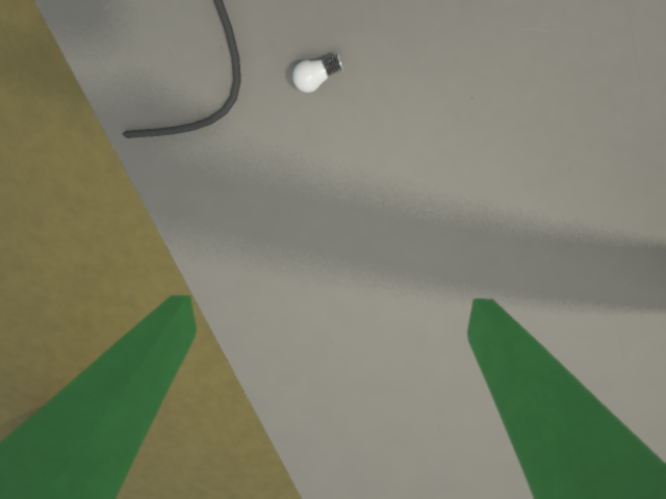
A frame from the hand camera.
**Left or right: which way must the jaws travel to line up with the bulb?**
left

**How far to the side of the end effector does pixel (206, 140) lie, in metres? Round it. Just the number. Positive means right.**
-0.12

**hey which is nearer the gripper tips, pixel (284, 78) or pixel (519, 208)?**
pixel (284, 78)

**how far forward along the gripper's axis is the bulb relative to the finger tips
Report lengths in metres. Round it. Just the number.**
0.25

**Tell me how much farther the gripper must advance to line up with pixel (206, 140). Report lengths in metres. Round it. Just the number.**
0.28

